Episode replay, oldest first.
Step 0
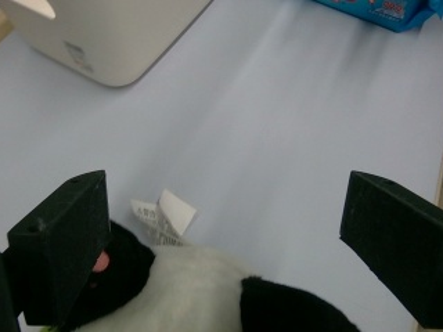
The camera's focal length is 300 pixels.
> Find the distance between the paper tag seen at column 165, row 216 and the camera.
26.8 cm
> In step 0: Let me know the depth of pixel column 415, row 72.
34.8 cm
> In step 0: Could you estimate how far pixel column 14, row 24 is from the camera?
29.9 cm
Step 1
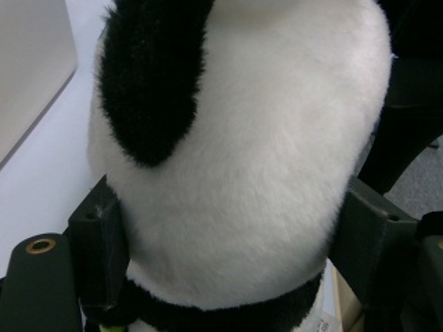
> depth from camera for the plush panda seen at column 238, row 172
7.2 cm
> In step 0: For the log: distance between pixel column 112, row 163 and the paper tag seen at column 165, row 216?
7.6 cm
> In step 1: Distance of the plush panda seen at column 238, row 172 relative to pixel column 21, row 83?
27.4 cm
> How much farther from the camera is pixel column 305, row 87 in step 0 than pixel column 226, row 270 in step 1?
25.8 cm
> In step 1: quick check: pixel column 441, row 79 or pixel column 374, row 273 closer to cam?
Pixel column 374, row 273
